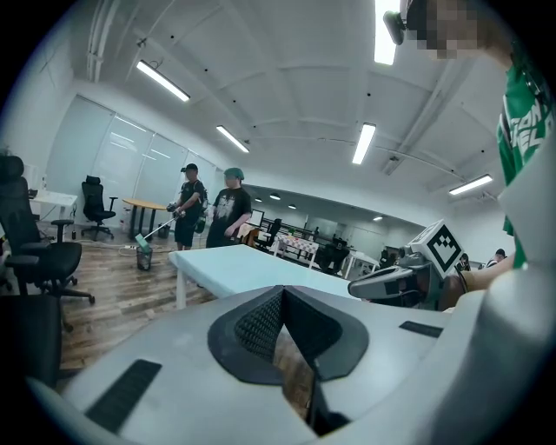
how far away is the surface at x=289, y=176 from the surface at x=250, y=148 2.03 m
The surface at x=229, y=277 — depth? 0.65 m
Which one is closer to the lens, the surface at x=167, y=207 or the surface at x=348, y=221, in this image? The surface at x=167, y=207
